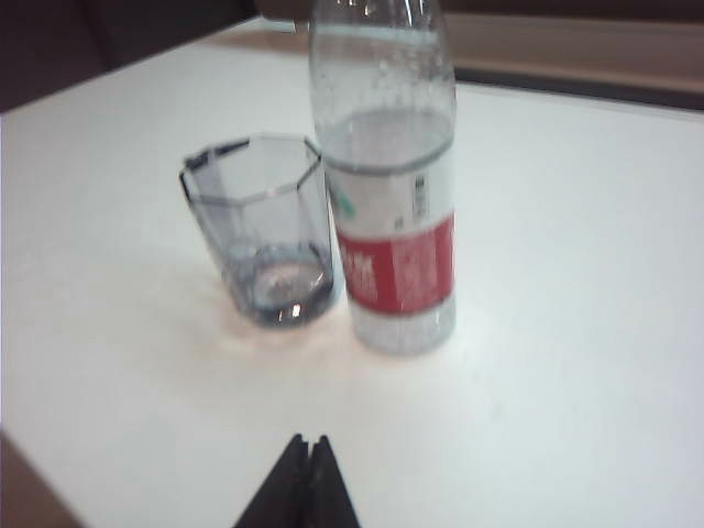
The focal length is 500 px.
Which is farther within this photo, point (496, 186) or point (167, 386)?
point (496, 186)

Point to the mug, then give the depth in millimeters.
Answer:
(265, 230), 262 millimeters

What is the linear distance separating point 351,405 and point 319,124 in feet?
0.475

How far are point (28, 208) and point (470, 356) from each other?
0.456 m

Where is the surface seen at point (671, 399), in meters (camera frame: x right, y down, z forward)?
(0.152, 0.067, 0.244)

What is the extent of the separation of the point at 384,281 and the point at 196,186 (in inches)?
4.86

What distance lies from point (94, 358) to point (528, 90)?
51.4 cm

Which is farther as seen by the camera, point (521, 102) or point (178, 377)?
point (521, 102)

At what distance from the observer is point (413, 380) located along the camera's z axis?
0.273 meters

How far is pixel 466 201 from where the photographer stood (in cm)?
40.6

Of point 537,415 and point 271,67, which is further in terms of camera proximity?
point 271,67

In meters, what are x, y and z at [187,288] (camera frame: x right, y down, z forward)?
(-0.123, 0.019, 0.362)

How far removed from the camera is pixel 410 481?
22.8 cm

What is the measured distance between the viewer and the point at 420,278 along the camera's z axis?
249 millimetres

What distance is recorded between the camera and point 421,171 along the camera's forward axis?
0.210 meters

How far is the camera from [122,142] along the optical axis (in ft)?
1.968

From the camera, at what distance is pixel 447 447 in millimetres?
240

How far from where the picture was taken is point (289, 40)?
87.8 cm
